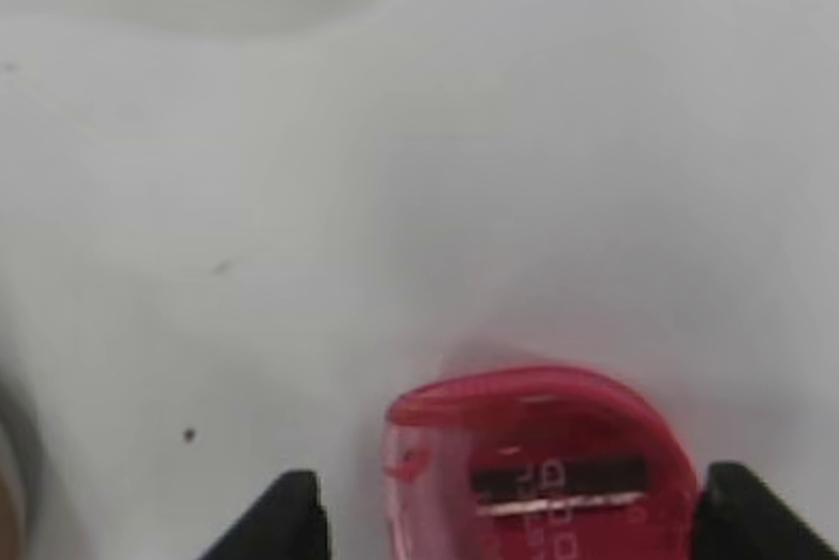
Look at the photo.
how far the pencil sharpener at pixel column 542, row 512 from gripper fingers 0.8 cm
